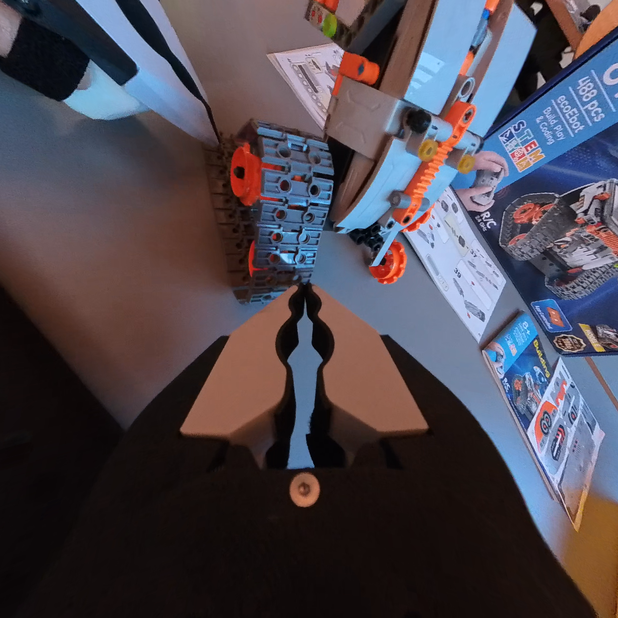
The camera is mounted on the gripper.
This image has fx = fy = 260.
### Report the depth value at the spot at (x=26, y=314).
Around 12.9 centimeters

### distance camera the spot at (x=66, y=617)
Around 3.7 centimeters

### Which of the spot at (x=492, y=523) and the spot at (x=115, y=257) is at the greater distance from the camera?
The spot at (x=115, y=257)

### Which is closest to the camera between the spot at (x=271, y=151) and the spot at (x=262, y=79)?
The spot at (x=271, y=151)

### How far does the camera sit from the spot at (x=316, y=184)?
Around 12.7 centimeters

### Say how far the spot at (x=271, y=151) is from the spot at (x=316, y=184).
Around 2.5 centimeters

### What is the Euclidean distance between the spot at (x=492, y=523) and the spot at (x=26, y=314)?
Around 19.6 centimeters

